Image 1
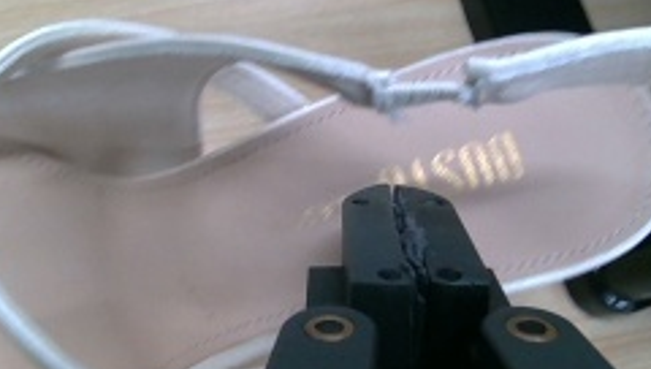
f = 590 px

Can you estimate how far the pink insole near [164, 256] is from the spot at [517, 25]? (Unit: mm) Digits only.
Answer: 136
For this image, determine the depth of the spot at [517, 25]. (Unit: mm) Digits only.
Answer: 199
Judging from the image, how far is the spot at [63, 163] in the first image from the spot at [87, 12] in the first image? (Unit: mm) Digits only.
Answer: 51
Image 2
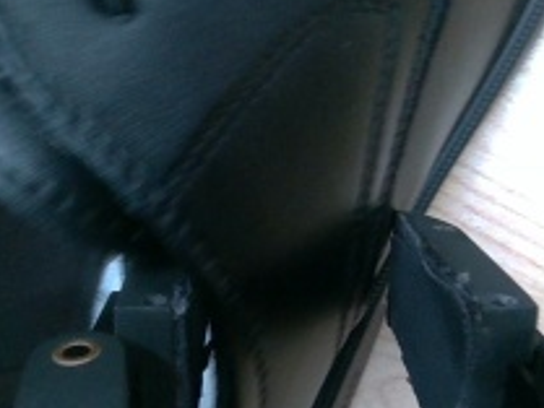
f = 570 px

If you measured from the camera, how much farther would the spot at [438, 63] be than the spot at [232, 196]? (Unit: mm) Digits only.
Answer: 24
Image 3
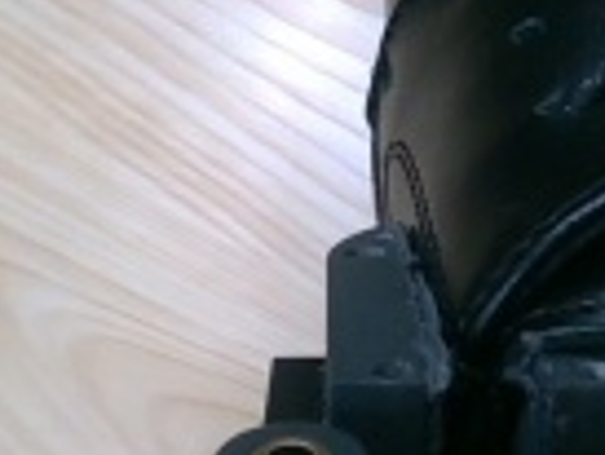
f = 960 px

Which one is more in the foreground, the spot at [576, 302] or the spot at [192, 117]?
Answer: spot at [576, 302]
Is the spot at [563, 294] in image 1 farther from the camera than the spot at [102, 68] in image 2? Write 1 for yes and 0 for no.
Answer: 1
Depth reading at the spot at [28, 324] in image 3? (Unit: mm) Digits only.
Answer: 260
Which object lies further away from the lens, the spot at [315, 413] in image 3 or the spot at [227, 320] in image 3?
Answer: spot at [227, 320] in image 3
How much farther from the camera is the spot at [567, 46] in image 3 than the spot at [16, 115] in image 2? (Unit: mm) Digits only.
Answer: 37
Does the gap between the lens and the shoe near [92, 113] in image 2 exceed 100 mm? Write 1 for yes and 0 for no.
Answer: 0
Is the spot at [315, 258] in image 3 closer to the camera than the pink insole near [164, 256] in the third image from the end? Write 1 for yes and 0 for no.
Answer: 0
